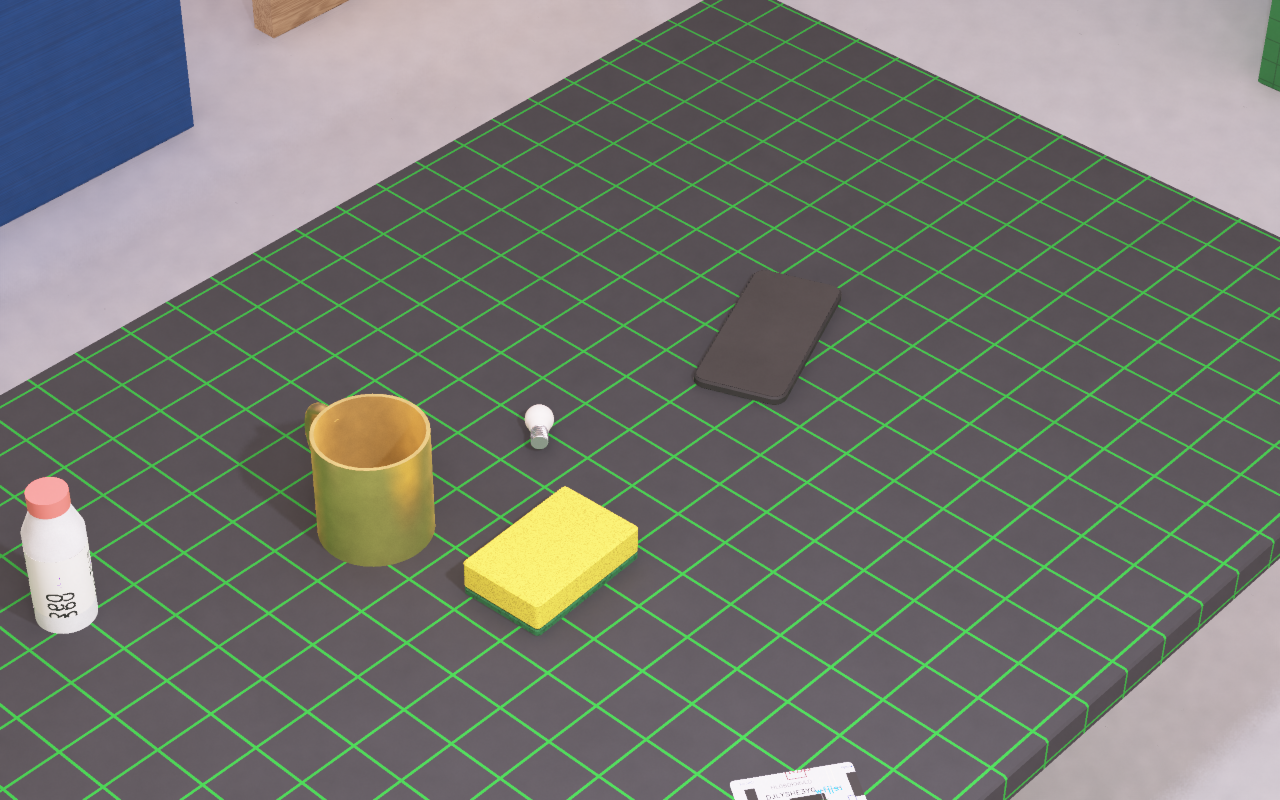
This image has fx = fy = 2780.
estimated 3D distance, the bottle near (57, 558) to the phone near (768, 337): 0.62 m.
distance from camera to the phone near (768, 337): 2.24 m.
sensor-to-spot at pixel (371, 458) distance: 2.08 m.
the bottle near (57, 558) z distance from camera: 1.93 m.
the spot at pixel (550, 38) camera distance: 3.91 m.
